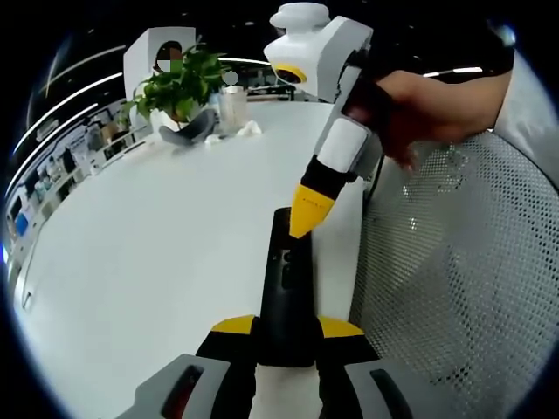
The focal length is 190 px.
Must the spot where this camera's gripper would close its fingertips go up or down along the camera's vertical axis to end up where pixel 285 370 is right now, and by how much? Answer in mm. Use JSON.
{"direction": "down", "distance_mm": 47}

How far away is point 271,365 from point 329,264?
0.322ft

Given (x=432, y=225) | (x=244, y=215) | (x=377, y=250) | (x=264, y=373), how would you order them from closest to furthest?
1. (x=264, y=373)
2. (x=432, y=225)
3. (x=377, y=250)
4. (x=244, y=215)

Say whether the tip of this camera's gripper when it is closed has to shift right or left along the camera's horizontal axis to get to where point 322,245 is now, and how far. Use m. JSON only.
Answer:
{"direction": "right", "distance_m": 0.035}

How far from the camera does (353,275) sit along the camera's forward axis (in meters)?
0.150

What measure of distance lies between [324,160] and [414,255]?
11.5 cm

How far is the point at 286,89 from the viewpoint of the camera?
128.8 centimetres

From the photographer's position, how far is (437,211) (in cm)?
12.4

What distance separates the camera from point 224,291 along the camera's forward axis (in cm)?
13.9

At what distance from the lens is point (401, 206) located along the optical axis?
17.3 centimetres

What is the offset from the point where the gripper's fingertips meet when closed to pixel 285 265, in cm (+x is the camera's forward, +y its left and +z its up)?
(2.1, 0.1, 1.8)

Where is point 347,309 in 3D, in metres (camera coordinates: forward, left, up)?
(0.128, -0.045, -0.066)

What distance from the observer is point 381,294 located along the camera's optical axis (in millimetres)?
140

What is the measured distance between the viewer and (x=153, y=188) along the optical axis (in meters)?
0.267

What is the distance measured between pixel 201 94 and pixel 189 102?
4.8 centimetres

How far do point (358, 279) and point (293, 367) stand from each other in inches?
3.90

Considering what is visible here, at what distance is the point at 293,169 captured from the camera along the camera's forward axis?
28.7 centimetres

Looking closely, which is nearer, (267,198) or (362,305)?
(362,305)

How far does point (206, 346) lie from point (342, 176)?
117 millimetres

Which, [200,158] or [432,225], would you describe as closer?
[432,225]

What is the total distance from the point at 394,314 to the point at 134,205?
384 millimetres

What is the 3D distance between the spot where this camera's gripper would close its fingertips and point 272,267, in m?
0.029

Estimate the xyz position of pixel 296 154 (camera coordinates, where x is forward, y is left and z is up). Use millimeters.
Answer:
(337, -13, 136)

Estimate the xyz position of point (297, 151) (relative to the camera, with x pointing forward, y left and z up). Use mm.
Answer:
(347, -16, 146)

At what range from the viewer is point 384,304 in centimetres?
13.2

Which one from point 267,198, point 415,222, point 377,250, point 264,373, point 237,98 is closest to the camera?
point 264,373

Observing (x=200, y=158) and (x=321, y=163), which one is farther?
(x=200, y=158)
